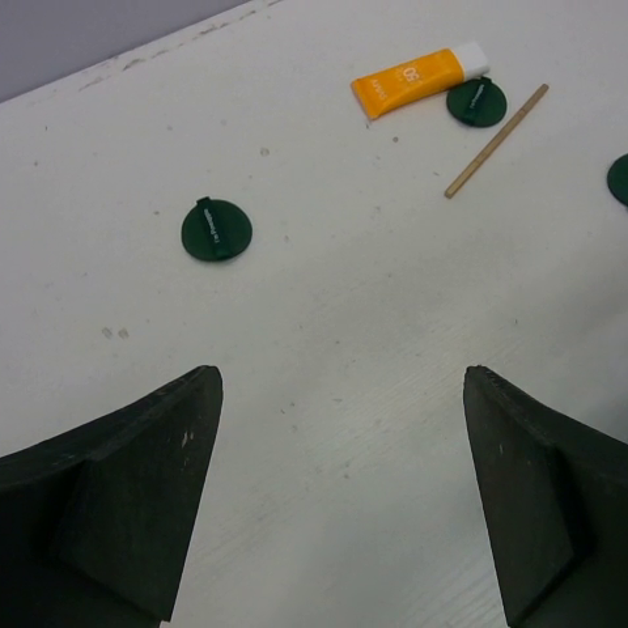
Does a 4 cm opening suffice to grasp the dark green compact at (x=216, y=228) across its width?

No.

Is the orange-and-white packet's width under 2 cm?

No.

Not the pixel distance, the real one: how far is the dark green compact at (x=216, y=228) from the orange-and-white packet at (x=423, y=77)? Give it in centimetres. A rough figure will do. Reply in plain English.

The distance separating the dark green compact at (x=216, y=228) and the orange-and-white packet at (x=423, y=77) is roughly 22 cm.

